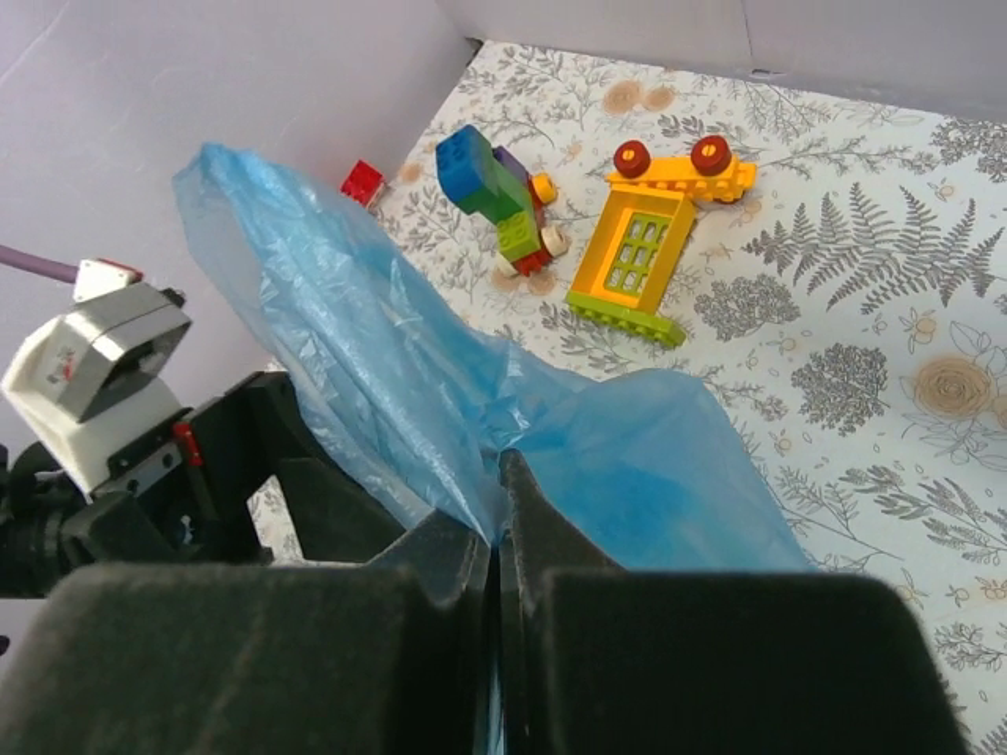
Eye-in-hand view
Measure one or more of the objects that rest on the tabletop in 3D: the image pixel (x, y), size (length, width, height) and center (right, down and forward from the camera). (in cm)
- orange toy car base: [638, 243], [14.7, 10.9, 6.1], [11.5, -10.6, 48.4] cm

